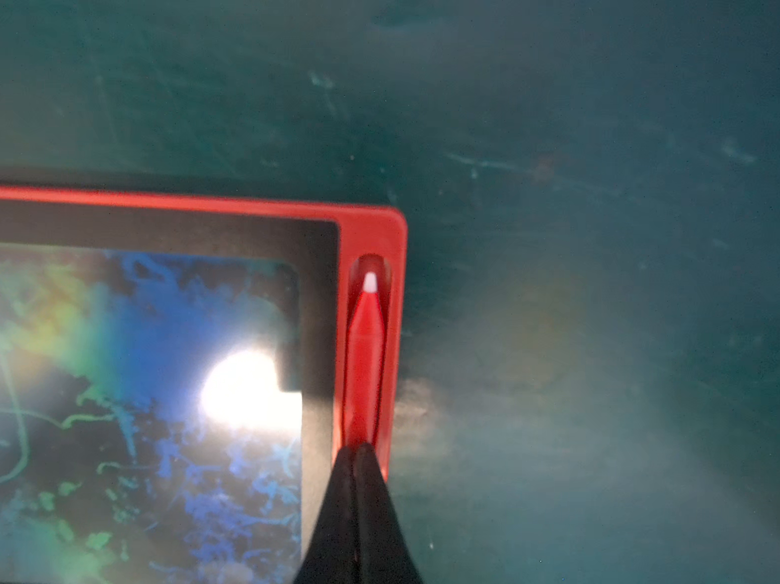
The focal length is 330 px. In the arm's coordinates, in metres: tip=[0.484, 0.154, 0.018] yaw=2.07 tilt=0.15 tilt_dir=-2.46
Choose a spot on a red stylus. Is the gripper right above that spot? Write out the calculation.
Red stylus: at (364, 361)
Where the gripper would land: (350, 458)
Offset right in the image ~ 0.004 m
Offset up in the image ~ 0.036 m
Image right, in the arm's axes = (cos(yaw), sin(yaw)) = (cos(2.07), sin(2.07)) = (-0.479, 0.878)
Image up, in the arm's axes = (-sin(yaw), cos(yaw)) = (-0.878, -0.479)
Move = offset right * image right + offset up * image up = 0.004 * (-0.479, 0.878) + 0.036 * (-0.878, -0.479) = (-0.034, -0.014) m
Target = tip + move = (0.484, 0.154) + (-0.034, -0.014) = (0.450, 0.140) m
Length of the move = sqrt((-0.034)**2 + (-0.014)**2) = 0.037 m
Lined up (within 0.02 m)? 0.037 >= 0.02, so no
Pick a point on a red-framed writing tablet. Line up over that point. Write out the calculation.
Red-framed writing tablet: at (128, 198)
Where the gripper would land: (350, 458)
Offset right in the image ~ -0.049 m
Offset up in the image ~ 0.070 m
Image right, in the arm's axes = (cos(yaw), sin(yaw)) = (cos(2.07), sin(2.07)) = (-0.479, 0.878)
Image up, in the arm's axes = (-sin(yaw), cos(yaw)) = (-0.878, -0.479)
Move = offset right * image right + offset up * image up = -0.049 * (-0.479, 0.878) + 0.070 * (-0.878, -0.479) = (-0.038, -0.077) m
Target = tip + move = (0.484, 0.154) + (-0.038, -0.077) = (0.446, 0.077) m
Length of the move = sqrt((-0.038)**2 + (-0.077)**2) = 0.086 m
Lined up before moving (within 0.02 m)? 0.086 >= 0.02, so no
